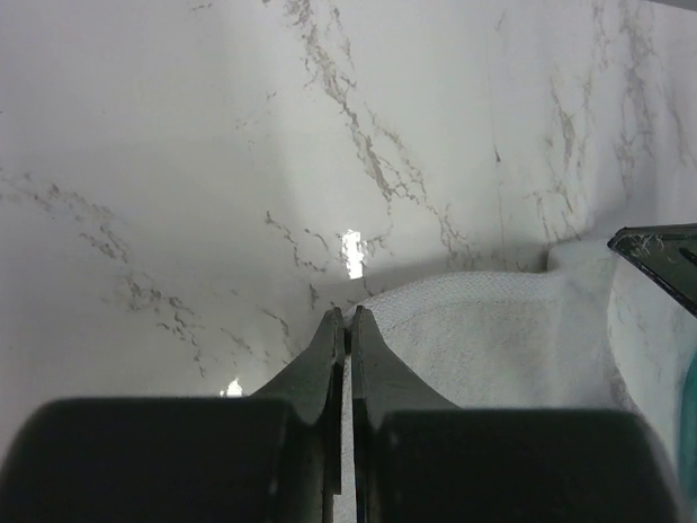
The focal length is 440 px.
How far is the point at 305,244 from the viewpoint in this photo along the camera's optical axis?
16.3 centimetres

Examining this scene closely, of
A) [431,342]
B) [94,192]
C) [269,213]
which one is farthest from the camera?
[431,342]

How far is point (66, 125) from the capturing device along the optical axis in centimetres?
11.7

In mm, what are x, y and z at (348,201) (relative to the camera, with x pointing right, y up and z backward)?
(0, 23, -172)

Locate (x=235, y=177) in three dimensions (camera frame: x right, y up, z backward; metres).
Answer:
(-0.037, 0.028, -0.145)

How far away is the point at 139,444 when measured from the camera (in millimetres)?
32

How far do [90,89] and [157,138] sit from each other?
0.020 meters

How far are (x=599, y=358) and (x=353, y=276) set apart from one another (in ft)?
0.690

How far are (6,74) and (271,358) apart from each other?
111 mm

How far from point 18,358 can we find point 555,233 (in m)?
0.259

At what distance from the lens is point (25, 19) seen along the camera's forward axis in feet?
0.362

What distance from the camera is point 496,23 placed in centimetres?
21.4

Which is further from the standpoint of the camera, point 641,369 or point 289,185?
point 641,369

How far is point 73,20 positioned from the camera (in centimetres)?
11.6

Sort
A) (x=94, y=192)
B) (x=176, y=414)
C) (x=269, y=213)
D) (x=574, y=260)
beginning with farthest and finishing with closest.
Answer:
(x=574, y=260), (x=269, y=213), (x=94, y=192), (x=176, y=414)

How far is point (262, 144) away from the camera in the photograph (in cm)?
15.0

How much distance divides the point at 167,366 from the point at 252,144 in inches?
3.01

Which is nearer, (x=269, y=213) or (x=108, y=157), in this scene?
(x=108, y=157)

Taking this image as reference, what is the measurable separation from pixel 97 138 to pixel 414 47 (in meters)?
0.129

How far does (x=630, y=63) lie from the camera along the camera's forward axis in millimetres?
300

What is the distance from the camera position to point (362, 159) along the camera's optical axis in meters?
0.174

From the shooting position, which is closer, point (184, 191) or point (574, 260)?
point (184, 191)

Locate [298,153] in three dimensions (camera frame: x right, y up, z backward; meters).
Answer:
(-0.018, 0.038, -0.158)
